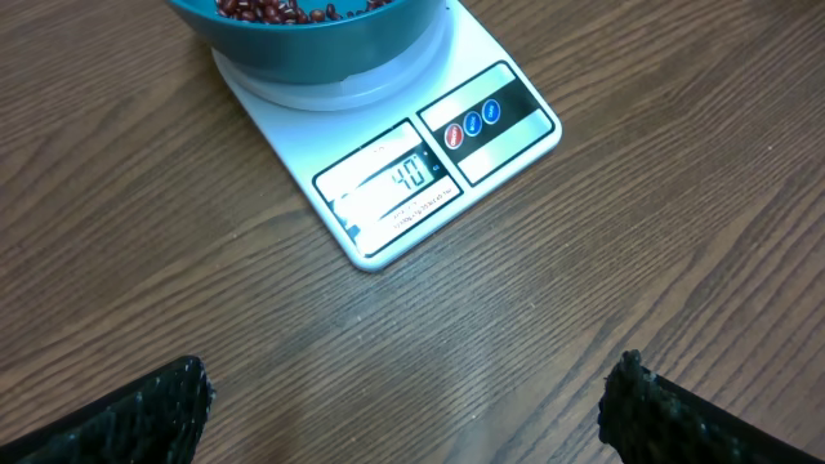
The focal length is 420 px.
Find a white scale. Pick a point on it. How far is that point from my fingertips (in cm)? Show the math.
Where the fingertips would meet: at (410, 381), depth ≈ 9.5 cm
White scale: at (400, 141), depth ≈ 24.3 cm
Ahead = object depth − fingertip depth = 24.3 − 9.5 = 14.8 cm
Right of the fingertips ≈ -0.8 cm
Down from the fingertips ≈ -8.7 cm
Distance = √(ahead² + right² + down²) = √(14.8² + (-0.8)² + (-8.7)²) = 17.2 cm
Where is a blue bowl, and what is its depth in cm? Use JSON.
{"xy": [302, 53], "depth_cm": 18.3}
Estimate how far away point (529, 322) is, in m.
0.236
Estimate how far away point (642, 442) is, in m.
0.084
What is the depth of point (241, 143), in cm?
26.1
